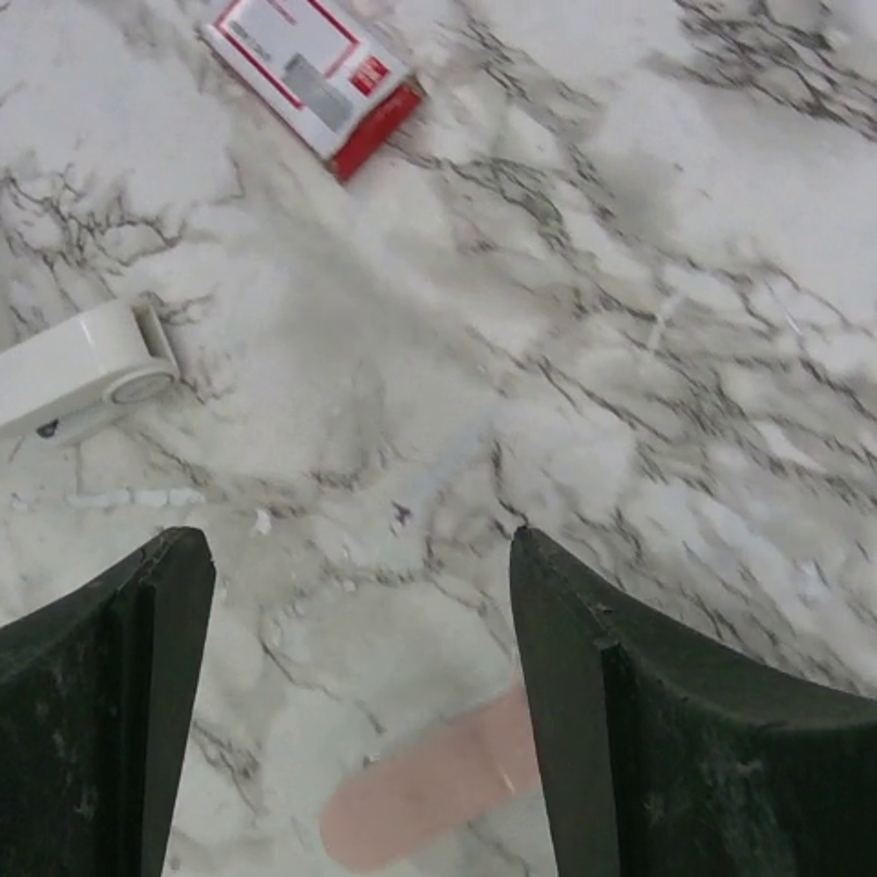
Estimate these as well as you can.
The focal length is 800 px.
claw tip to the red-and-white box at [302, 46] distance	16.8cm
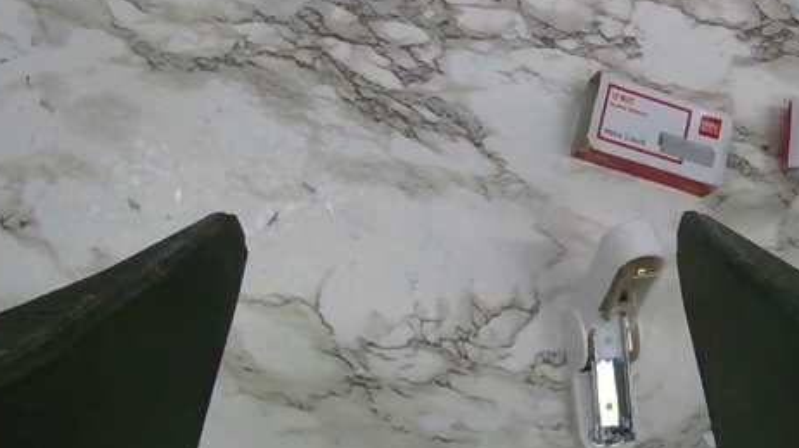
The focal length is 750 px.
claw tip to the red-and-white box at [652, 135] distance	20.9cm
